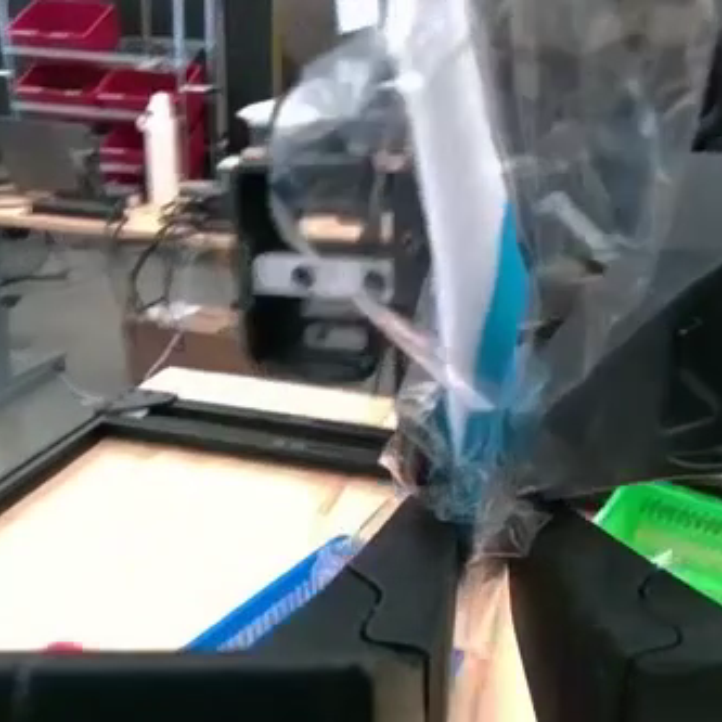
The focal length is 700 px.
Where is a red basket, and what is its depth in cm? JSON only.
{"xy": [57, 83], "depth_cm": 441.9}
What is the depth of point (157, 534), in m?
0.534
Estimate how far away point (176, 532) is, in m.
0.535
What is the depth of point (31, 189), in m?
2.194
